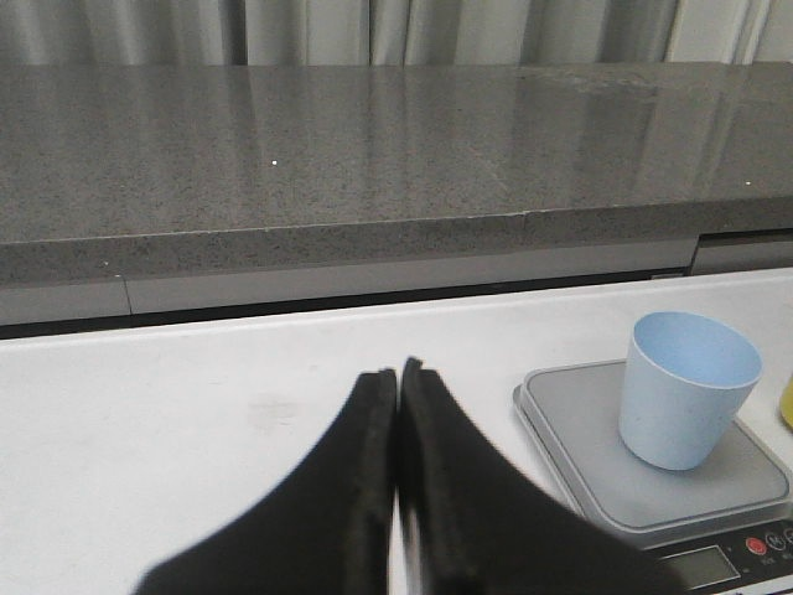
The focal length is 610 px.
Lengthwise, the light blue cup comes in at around 99 mm.
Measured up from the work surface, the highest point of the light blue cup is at 121 mm.
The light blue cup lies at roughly 399 mm from the camera.
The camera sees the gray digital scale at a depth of 373 mm.
